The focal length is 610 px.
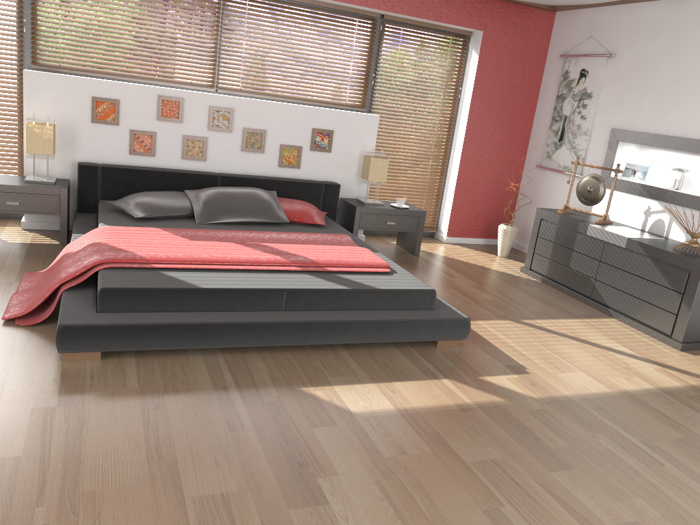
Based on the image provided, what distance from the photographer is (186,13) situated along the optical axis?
504 cm

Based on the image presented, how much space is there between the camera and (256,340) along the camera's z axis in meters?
3.06

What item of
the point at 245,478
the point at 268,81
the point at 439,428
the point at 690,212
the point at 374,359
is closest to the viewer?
the point at 245,478

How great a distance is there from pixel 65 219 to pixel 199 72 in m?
1.68

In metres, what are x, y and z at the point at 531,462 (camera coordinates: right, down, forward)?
(0.74, 0.82, 2.47)

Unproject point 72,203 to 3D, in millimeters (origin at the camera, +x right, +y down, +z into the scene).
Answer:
(-2215, -471, 4832)

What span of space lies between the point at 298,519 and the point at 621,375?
232 cm

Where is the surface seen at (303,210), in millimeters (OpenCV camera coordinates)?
(-372, -410, 4816)

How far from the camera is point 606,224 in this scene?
497cm

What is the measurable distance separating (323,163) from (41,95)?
2.31m

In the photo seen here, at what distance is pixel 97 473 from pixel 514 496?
1.48 m

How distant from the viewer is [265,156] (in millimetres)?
5296

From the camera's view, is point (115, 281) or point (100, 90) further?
point (100, 90)

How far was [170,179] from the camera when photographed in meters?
4.87

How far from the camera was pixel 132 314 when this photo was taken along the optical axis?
2923 millimetres

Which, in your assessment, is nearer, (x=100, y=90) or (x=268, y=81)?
(x=100, y=90)

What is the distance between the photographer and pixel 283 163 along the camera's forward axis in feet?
17.6

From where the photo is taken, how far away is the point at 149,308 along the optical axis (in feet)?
9.75

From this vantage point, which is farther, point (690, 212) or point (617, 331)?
point (690, 212)

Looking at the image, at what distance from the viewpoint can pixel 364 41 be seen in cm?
566

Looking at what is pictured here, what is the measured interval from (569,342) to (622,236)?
1117 millimetres

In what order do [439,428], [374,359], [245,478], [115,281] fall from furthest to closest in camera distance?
[374,359]
[115,281]
[439,428]
[245,478]

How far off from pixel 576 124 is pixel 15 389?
5.12 meters
